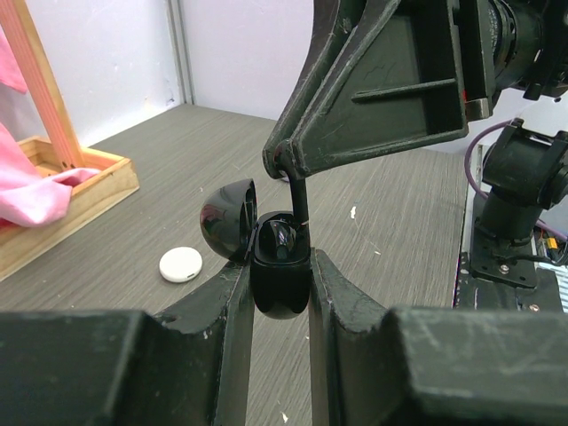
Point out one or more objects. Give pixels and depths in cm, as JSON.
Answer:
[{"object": "white round case", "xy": [182, 264], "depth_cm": 40.7}, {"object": "glossy black charging case", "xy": [281, 287], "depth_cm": 11.2}]

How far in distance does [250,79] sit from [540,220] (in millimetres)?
666

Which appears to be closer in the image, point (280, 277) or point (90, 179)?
point (280, 277)

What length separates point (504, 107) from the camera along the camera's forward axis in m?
0.660

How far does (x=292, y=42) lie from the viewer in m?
0.757

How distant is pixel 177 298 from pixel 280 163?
30.5 centimetres

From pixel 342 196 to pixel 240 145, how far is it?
0.263 m

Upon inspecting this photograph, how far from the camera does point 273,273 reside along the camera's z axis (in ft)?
0.361

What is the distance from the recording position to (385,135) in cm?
13.8

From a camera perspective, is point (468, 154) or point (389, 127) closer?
point (389, 127)

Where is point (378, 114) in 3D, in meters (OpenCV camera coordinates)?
(0.037, -0.040, 0.137)

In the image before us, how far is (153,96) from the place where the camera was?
85.5 centimetres

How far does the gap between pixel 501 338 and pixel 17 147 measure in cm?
56.3

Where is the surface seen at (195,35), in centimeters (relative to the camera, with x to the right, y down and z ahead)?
(-21.9, -44.6, 85.5)

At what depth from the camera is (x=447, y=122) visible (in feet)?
0.483

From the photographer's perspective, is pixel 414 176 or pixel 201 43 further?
pixel 201 43

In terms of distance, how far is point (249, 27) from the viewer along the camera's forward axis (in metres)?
0.784

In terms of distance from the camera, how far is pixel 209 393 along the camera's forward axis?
65mm
